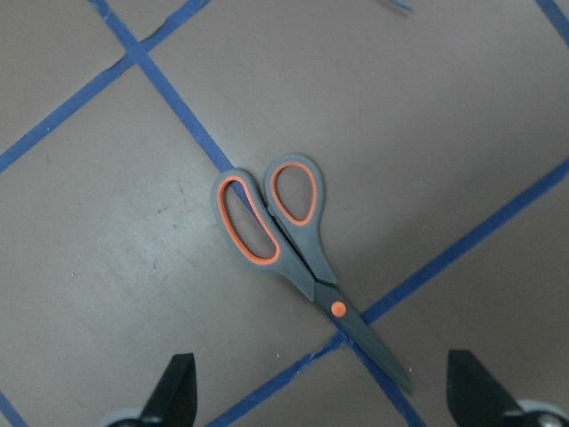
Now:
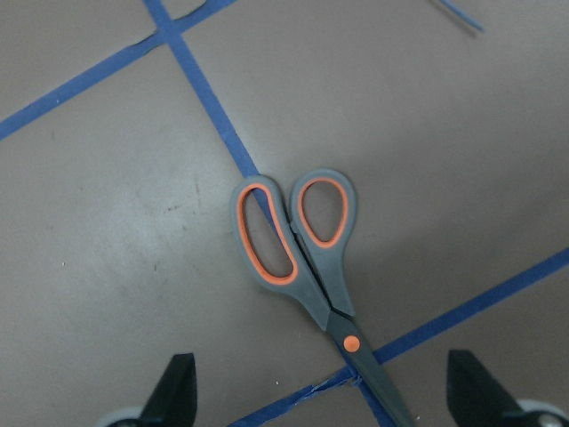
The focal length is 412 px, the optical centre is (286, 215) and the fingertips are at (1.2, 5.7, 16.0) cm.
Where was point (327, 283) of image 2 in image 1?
[308, 257]
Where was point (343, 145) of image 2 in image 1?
[304, 131]
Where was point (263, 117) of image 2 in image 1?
[230, 117]
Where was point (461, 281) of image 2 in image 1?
[429, 239]
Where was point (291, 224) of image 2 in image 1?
[268, 208]
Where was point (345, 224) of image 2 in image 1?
[316, 201]
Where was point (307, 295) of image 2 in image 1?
[292, 271]
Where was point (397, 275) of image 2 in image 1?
[371, 241]
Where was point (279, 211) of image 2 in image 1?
[256, 198]
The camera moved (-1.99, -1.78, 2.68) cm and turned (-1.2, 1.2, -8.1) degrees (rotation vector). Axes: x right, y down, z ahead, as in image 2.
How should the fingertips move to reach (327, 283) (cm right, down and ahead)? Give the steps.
In image 1: (308, 257)
Lens distortion: small
Corrected for the turn = (308, 257) rotated by (1.2, -1.2, 8.1) degrees = (294, 250)
Parallax in x = 294 - 327 = -33 px
Pixels from centre = 294 - 286 = 8 px
Depth = (focal length × move right - pixels from centre × move ahead) / parallax = (412 × (-1.99) - 8 × 2.68) / (-33) = (-819.88 - 21.44) / (-33) = -841.32 / (-33) = 25.5 cm
Right of the camera = (x - centre x) × depth / focal length = (327 - 286) × 25.5 / 412 = 2.5 cm
Down from the camera = (y - centre y) × depth / focal length = (283 - 215) × 25.5 / 412 = 4.2 cm
From the fingertips = (right, down, depth) - fingertips = (2.5, 4.2, 25.5) - (1.2, 5.7, 16.0) = (1.3, -1.5, 9.5) cm
Would closing now pinch that exact spot? no
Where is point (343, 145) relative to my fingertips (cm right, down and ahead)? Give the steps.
In image 1: (304, 131)
Lens distortion: small
Corrected for the turn = (304, 131) rotated by (1.2, -1.2, 8.1) degrees = (308, 125)
Parallax in x = 308 - 343 = -35 px
Pixels from centre = 308 - 286 = 22 px
Depth = (focal length × move right - pixels from centre × move ahead) / parallax = (412 × (-1.99) - 22 × 2.68) / (-35) = (-819.88 - 58.96) / (-35) = -878.84 / (-35) = 25.1 cm
Right of the camera = (x - centre x) × depth / focal length = (343 - 286) × 25.1 / 412 = 3.5 cm
Down from the camera = (y - centre y) × depth / focal length = (145 - 215) × 25.1 / 412 = -4.3 cm
From the fingertips = (right, down, depth) - fingertips = (3.5, -4.3, 25.1) - (1.2, 5.7, 16.0) = (2.3, -10.0, 9.1) cm
Would closing now pinch that exact spot? no
